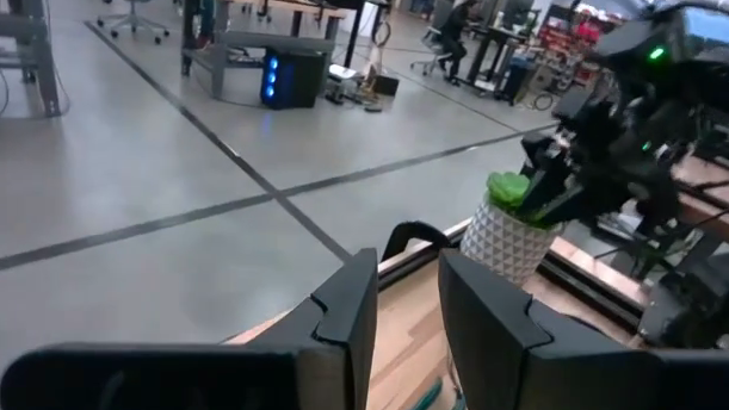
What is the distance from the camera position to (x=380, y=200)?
261.2 cm

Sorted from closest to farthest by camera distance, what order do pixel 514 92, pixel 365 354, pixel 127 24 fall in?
pixel 365 354 → pixel 127 24 → pixel 514 92

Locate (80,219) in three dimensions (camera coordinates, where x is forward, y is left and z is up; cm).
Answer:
(175.2, 127.9, -6.7)

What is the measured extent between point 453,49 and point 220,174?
14.828 feet

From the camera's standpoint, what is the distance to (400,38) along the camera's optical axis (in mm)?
6366

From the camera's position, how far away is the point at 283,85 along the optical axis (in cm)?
353.9

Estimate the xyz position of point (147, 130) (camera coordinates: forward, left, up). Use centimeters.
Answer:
(260.8, 145.7, 50.2)

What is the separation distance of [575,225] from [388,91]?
295.4 centimetres

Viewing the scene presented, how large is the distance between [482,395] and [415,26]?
7232 mm

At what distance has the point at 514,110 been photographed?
574.4 cm

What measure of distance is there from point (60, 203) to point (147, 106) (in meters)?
1.35

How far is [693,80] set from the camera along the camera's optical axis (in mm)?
373

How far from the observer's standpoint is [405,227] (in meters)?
0.66

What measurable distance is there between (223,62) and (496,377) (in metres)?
3.77

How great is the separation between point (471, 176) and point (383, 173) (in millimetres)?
881

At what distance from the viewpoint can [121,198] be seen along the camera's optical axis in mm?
1952

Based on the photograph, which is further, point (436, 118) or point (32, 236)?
point (436, 118)

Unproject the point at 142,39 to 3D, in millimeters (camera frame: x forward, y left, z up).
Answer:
(4211, 2412, 1799)

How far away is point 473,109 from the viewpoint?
5314mm

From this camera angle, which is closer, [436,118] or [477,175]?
[477,175]

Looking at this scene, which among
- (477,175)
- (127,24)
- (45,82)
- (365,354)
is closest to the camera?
(365,354)

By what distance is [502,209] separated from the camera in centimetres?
60.8

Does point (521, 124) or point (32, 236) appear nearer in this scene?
point (32, 236)
